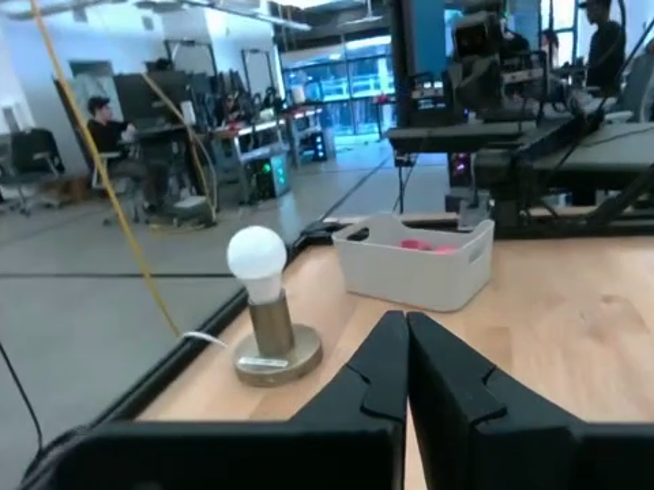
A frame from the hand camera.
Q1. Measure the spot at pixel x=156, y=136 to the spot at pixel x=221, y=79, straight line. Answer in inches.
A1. Roughly 42.0 inches.

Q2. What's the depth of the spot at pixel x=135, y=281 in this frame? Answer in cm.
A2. Looks like 314.8 centimeters.

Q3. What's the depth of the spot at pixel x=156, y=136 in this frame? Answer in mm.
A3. Close to 4054 millimeters.

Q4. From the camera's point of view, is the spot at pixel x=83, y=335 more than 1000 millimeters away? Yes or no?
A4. Yes.

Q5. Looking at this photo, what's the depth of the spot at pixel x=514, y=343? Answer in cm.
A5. Around 45.6 centimeters.

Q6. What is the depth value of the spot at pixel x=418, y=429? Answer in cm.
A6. The spot at pixel x=418, y=429 sits about 8.7 centimeters away.

